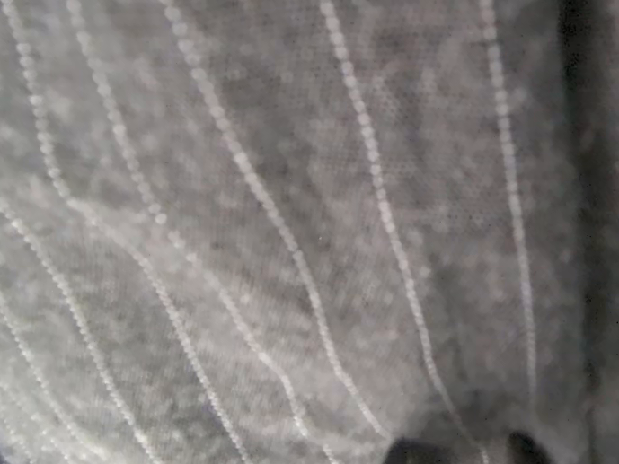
- Estimate how far the shirt seen at 178,25 lies from the surface at 422,316 in the physical scene.
[A] 4.1 centimetres
[B] 8.4 centimetres
[C] 17.1 centimetres
[D] 35.0 centimetres
- A
- Please identify which of the surface at 45,398 and the shirt seen at 178,25 is nearest the camera.
[A] the surface at 45,398
[B] the shirt seen at 178,25
- B
- How far into the scene is the surface at 422,316, counting from the camera?
[A] 7.4 centimetres
[B] 14.1 centimetres
- A
- I want to know how far the surface at 605,240 is from the camera.
[A] 6.4 centimetres
[B] 31.1 centimetres
[C] 18.4 centimetres
[D] 10.9 centimetres
- A
- what's the real distance the surface at 605,240 to the surface at 543,396
[A] 4.2 centimetres
[B] 2.2 centimetres
- B
